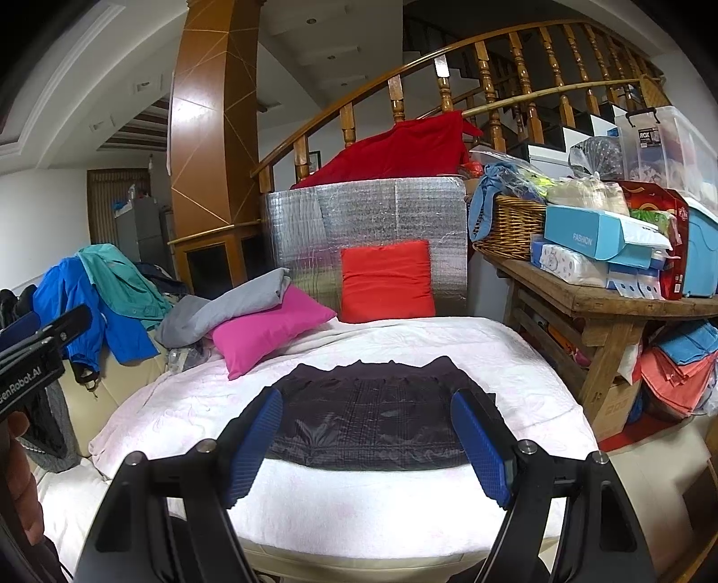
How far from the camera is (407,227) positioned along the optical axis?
1232 millimetres

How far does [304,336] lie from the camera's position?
931mm

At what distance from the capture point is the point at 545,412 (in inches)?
19.71

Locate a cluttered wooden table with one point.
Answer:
(606,305)

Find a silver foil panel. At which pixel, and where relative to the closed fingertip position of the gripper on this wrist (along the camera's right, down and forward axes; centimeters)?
[368,224], offset (2.6, -46.2, 112.6)

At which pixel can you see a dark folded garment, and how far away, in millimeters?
(368, 417), 483 millimeters

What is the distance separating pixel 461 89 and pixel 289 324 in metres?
3.782

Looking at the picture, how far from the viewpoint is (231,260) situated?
1.173 m

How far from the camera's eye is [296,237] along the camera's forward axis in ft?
4.293

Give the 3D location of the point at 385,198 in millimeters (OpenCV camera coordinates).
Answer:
(103, -537, 1190)

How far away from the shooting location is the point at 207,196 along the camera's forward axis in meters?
1.063

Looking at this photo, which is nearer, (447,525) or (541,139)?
(447,525)

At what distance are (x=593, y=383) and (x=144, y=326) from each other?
151.4 centimetres

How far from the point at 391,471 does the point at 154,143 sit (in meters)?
5.224

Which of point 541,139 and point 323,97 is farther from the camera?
point 323,97

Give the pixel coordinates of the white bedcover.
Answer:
[359, 507]

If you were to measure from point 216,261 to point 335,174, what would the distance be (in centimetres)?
70.5

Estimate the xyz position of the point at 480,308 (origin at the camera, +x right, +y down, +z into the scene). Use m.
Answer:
(0.600, -0.032, 1.323)

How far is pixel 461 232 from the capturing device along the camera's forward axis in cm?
117.2

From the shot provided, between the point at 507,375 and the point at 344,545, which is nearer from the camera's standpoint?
the point at 344,545

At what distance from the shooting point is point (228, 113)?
946mm
